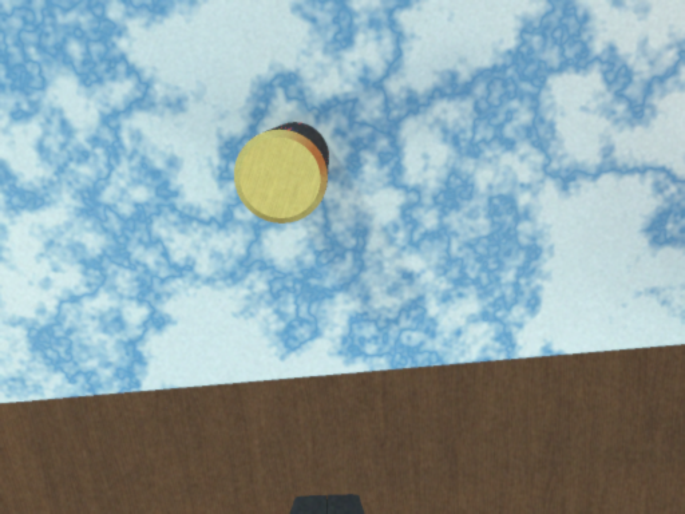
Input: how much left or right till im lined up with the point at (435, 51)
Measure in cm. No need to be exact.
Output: 8 to the right
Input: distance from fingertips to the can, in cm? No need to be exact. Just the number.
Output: 21
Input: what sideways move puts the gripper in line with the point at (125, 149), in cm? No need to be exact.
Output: 17 to the left
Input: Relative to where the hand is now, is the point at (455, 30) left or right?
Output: right
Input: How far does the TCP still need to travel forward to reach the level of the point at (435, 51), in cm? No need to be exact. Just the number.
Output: 34
